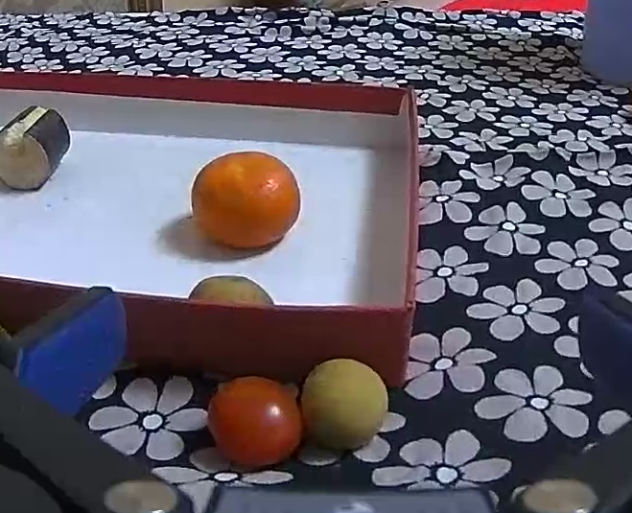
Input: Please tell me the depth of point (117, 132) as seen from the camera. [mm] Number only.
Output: 402
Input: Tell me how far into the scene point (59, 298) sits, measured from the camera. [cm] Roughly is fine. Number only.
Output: 22
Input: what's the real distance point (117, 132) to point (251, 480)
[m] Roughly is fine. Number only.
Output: 0.27
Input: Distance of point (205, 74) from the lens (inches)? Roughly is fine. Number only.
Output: 21
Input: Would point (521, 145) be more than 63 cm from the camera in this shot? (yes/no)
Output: no
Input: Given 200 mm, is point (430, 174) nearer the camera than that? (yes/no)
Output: no
